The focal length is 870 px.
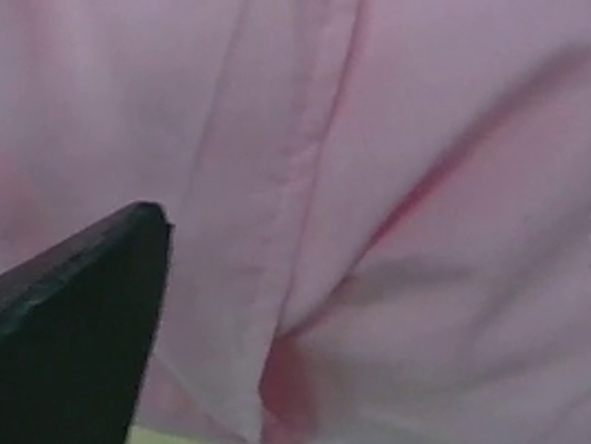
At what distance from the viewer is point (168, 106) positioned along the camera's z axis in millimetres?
227

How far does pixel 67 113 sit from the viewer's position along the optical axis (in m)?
0.231

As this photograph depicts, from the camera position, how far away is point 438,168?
229mm

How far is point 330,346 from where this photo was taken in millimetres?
257

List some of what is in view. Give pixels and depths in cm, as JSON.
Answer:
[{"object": "case", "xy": [295, 102], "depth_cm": 22.5}]

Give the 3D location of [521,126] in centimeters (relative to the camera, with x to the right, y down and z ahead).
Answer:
(6.0, -2.5, 22.6)

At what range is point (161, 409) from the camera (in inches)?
10.75

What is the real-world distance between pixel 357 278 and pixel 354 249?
1.1 centimetres

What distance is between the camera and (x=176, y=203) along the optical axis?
23.4 cm

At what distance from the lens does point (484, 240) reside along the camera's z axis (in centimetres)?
23.5

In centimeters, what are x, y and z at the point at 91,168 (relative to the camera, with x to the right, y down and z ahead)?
(-5.2, -1.5, 23.3)

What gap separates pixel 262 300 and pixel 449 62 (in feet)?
0.262

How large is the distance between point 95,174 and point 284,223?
1.99 inches

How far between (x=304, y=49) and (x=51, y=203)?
77mm

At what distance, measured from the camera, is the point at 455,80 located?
0.218 metres
